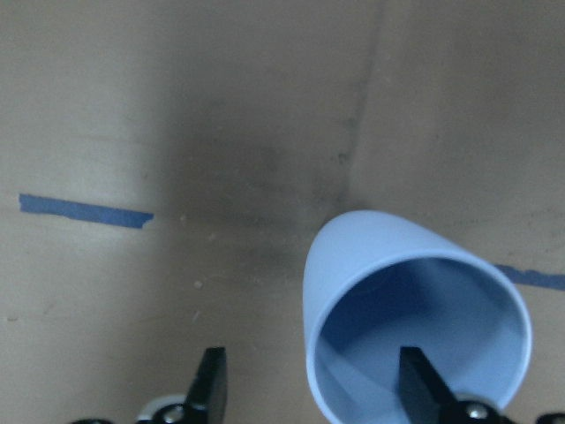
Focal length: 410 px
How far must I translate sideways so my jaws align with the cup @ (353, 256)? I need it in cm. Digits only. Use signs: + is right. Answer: +1.3
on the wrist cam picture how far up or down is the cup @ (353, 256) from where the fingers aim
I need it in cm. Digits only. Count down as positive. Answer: -4.3
